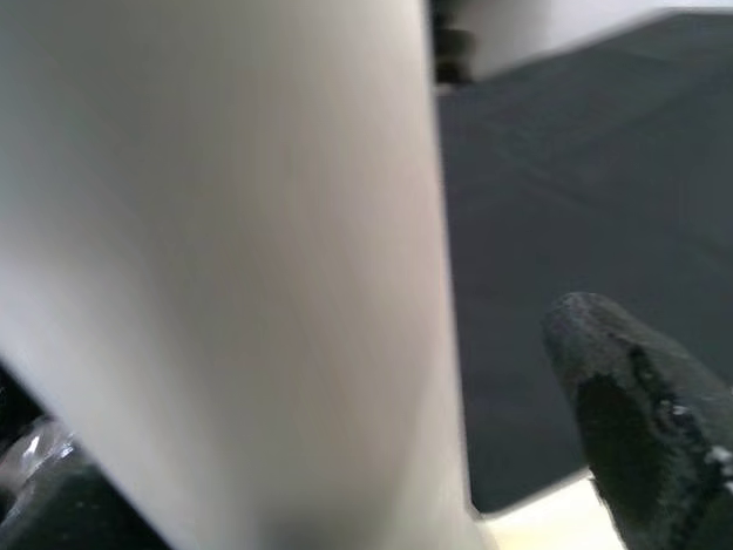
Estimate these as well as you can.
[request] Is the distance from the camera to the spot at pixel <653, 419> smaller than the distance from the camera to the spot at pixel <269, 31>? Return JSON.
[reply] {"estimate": false}
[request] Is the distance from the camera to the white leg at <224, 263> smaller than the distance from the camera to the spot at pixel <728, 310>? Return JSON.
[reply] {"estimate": true}
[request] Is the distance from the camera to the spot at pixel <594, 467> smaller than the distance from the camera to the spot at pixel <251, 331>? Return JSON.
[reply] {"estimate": false}
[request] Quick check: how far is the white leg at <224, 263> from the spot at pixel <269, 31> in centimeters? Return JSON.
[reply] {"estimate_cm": 2.1}
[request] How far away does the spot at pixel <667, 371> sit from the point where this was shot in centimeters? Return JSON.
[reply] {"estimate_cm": 6.4}
